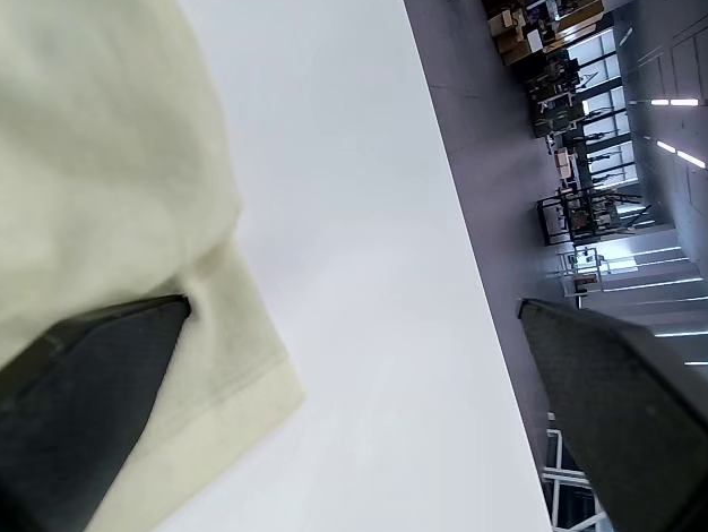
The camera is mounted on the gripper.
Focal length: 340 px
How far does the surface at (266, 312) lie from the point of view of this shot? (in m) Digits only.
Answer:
0.113
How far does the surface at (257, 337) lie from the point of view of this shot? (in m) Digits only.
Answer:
0.109
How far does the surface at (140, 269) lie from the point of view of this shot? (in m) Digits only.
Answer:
0.085
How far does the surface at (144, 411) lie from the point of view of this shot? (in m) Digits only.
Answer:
0.073
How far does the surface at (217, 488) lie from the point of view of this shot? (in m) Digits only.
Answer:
0.092
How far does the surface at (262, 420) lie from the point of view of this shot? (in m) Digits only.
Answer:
0.106
